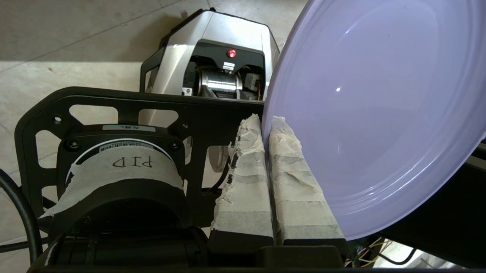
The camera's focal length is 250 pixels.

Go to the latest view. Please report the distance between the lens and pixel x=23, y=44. About 29.7 inches.
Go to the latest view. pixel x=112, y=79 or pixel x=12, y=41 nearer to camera Pixel x=12, y=41.
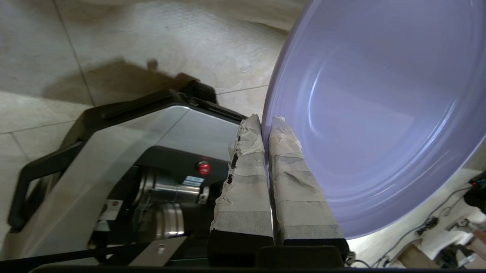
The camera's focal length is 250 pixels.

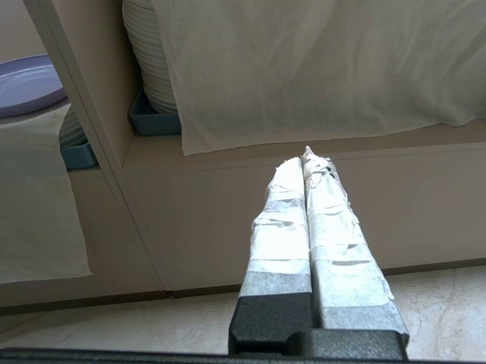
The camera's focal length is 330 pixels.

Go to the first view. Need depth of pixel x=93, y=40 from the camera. About 33.6 inches.
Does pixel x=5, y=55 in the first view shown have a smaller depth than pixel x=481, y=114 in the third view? No.
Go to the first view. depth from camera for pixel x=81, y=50 About 33.2 inches.
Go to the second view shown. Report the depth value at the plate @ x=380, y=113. About 7.0 inches.
